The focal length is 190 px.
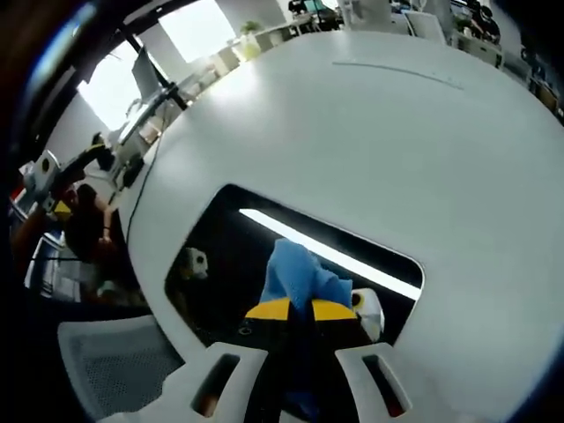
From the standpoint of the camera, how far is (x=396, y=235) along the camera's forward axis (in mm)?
132

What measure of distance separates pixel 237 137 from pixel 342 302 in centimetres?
26.5

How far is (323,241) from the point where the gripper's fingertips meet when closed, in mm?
41

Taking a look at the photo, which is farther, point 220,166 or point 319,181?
point 220,166

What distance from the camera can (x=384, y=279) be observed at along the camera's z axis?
0.385ft

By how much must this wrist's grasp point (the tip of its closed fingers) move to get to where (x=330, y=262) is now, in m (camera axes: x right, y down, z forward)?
(0.018, -0.020, 0.009)

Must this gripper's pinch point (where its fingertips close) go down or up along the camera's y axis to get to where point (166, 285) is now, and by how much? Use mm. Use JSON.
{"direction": "down", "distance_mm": 30}

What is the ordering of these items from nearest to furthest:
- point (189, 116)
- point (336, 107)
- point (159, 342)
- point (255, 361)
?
point (255, 361)
point (159, 342)
point (336, 107)
point (189, 116)

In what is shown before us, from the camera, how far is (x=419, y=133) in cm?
16.6

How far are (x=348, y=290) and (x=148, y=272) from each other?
0.269 meters

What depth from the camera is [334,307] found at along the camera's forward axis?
92 mm

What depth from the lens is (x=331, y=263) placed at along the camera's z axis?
136 mm

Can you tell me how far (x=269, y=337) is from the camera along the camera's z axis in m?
0.065

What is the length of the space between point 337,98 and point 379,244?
8.97 inches

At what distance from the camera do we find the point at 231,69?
3.164 metres

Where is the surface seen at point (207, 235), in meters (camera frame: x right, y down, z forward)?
(-0.093, 0.022, 0.187)

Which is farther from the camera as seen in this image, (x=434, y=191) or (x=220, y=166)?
(x=220, y=166)

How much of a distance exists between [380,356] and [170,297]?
21.6 cm

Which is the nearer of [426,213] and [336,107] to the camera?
[426,213]

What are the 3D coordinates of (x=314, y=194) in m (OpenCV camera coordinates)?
(0.020, -0.020, 0.173)

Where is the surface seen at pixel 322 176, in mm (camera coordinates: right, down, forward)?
(30, -39, 179)

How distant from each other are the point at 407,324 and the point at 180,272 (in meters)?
0.227

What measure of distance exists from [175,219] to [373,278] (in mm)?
251

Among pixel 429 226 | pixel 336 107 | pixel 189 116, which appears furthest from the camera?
pixel 189 116

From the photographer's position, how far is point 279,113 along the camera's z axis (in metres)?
0.259

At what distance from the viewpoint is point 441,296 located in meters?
0.098

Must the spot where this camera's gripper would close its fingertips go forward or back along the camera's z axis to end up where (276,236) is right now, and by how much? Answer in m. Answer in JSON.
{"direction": "forward", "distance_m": 0.033}
